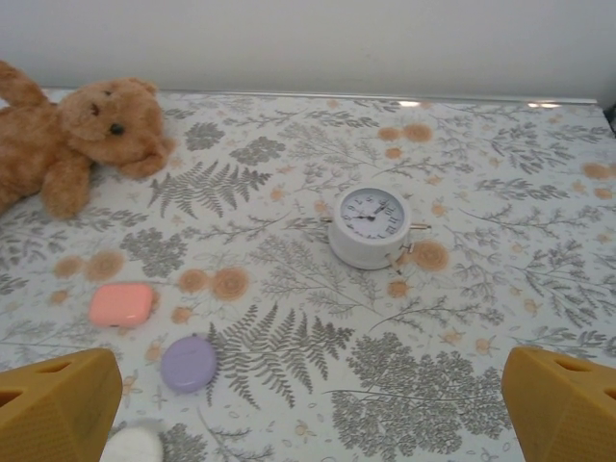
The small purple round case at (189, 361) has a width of 4.9 centimeters.
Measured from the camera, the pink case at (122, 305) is 37.0 centimeters away.
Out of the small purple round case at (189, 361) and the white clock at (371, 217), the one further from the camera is the white clock.
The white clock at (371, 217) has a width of 8.0 centimeters.
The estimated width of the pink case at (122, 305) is 5.9 centimeters.
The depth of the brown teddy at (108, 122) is 45.0 centimeters.
